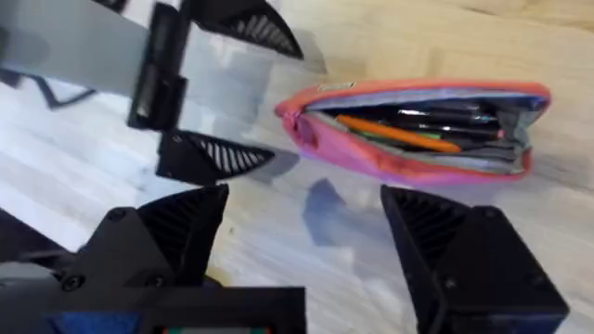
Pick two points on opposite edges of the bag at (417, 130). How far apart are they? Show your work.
True span ≈ 20.0 cm
Edges: (286, 130), (526, 130)
Span in pixels = 526 − 286 = 240 px
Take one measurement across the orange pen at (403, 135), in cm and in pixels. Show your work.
True span ≈ 11.1 cm
Edges: (336, 118), (461, 151)
Span in pixels = √((461 − 336)² + (151 − 118)²) = 129 px
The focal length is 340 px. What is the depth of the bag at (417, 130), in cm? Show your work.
Distance from the camera = focal length × true span ÷ span in pixels = 340 × 20.0 ÷ 240 = 28.3 cm
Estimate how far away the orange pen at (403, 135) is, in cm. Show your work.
Distance from the camera = focal length × true span ÷ span in pixels = 340 × 11.1 ÷ 129 = 29.3 cm
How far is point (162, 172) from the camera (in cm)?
29.1
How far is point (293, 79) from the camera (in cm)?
39.1
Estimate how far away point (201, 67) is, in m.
0.429
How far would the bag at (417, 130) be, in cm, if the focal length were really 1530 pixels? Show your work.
Distance from the camera = focal length × true span ÷ span in pixels = 1530 × 20.0 ÷ 240 = 127.5 cm
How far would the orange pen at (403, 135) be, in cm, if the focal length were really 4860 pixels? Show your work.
Distance from the camera = focal length × true span ÷ span in pixels = 4860 × 11.1 ÷ 129 = 418.2 cm
